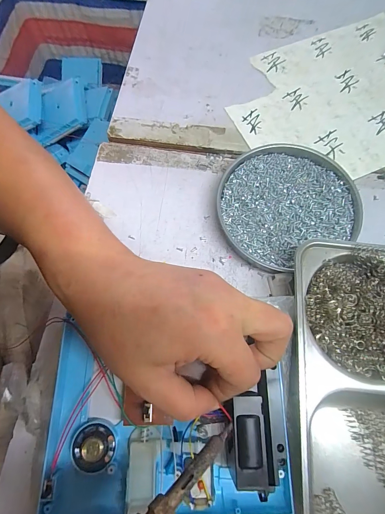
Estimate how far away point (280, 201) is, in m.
0.272
